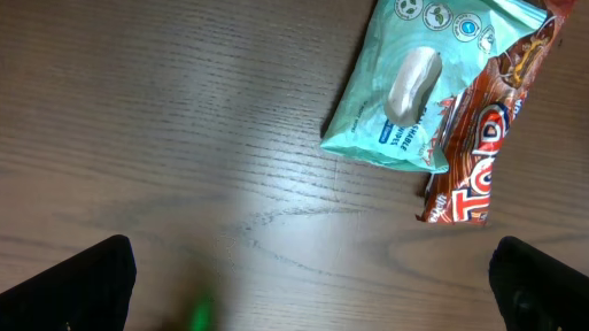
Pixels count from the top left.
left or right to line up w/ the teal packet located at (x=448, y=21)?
right

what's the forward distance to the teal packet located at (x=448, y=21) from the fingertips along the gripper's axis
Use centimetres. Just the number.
11.2

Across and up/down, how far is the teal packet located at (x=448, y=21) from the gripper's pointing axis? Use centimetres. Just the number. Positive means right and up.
6.6, 3.8

